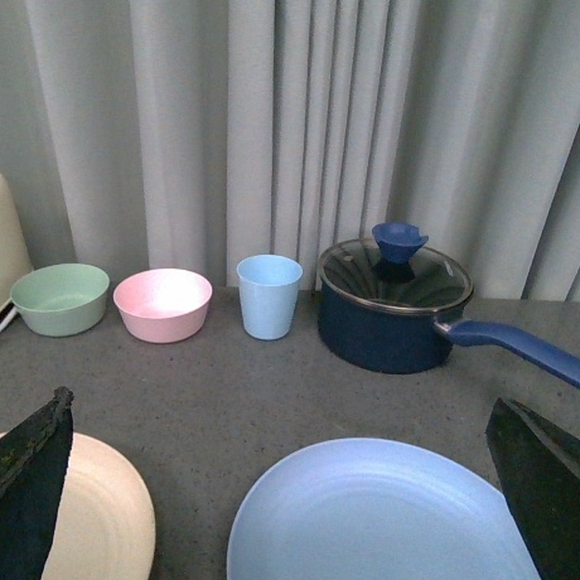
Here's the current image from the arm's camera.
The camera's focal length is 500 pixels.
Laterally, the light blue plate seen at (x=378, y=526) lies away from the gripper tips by 10.1 cm to the right.
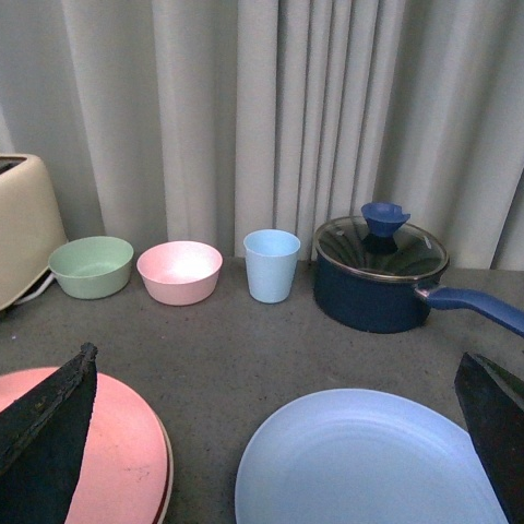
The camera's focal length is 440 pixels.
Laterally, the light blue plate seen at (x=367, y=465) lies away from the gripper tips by 10.6 cm to the right.
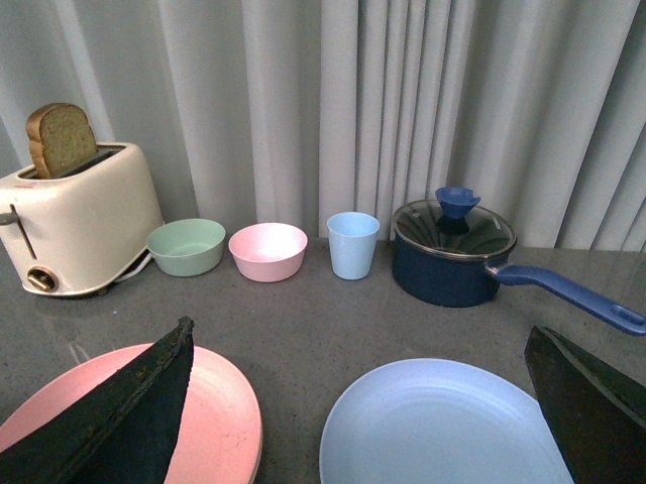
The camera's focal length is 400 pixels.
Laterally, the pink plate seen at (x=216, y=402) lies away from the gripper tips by 11.3 cm to the left.
